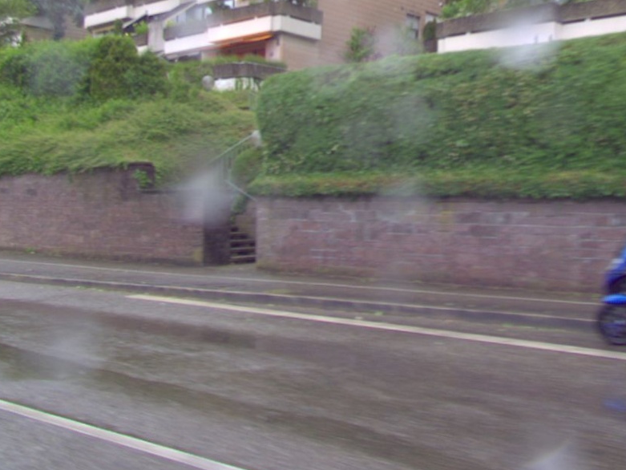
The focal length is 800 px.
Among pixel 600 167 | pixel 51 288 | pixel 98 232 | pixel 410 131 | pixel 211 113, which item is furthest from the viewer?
pixel 211 113

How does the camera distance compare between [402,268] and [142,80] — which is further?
[142,80]

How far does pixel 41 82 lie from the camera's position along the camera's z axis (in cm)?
2439

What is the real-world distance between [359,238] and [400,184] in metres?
1.34

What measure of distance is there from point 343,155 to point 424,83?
2010mm

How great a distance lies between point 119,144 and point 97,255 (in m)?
2.52

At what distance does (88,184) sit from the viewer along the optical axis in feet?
62.9

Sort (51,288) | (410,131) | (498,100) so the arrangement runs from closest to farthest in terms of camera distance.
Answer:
(498,100) → (410,131) → (51,288)

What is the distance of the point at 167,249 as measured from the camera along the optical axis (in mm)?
17071

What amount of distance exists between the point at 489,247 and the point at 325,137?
12.1 ft

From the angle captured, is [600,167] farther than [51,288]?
No

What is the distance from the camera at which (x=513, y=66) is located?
38.8 feet

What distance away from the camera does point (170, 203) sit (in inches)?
668

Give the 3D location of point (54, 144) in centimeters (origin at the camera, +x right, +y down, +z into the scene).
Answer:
(-618, -214, 2006)

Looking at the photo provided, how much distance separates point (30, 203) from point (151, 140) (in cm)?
377

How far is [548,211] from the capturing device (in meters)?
11.4

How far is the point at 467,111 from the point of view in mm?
12174

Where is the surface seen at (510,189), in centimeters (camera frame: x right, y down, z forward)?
(292, -64, 1157)

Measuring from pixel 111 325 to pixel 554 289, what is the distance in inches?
416

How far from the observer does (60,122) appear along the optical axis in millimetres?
20523

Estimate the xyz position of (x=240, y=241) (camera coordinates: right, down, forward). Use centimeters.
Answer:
(-154, 13, 1785)

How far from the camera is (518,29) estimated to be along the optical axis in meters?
24.3

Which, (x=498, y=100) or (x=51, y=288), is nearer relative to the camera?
(x=498, y=100)
